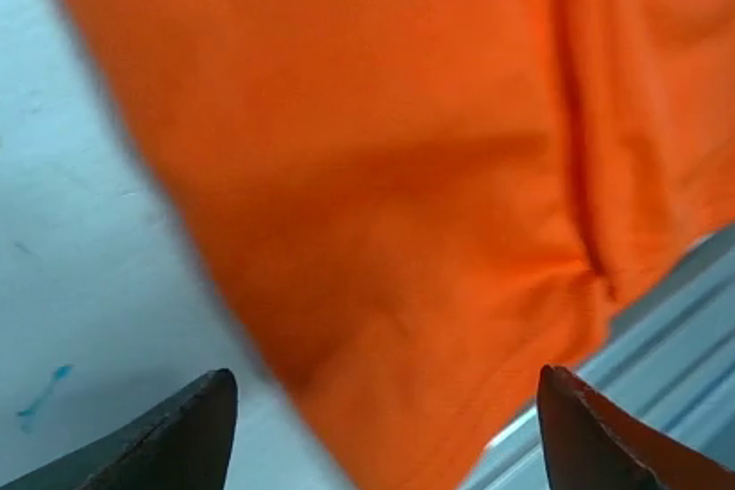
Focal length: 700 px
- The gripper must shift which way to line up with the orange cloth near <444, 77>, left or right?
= right
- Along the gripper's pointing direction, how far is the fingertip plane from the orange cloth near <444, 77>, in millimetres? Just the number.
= 61
